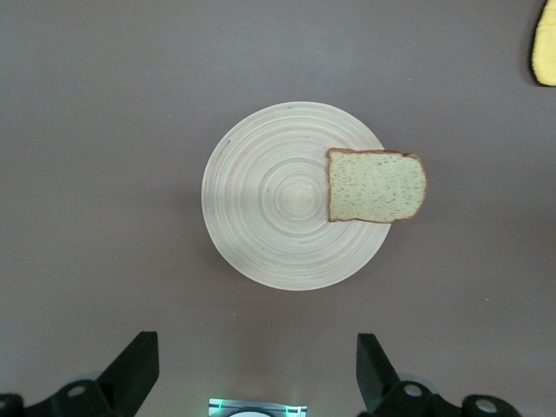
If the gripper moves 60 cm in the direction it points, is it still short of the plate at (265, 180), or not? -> no
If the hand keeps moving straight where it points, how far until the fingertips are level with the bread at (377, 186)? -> 0.342 m
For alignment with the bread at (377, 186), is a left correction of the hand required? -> no
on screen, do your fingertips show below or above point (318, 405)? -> above
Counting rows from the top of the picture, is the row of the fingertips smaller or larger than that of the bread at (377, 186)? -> larger
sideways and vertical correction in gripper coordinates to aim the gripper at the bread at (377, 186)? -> 0.153 m to the right, 0.071 m up
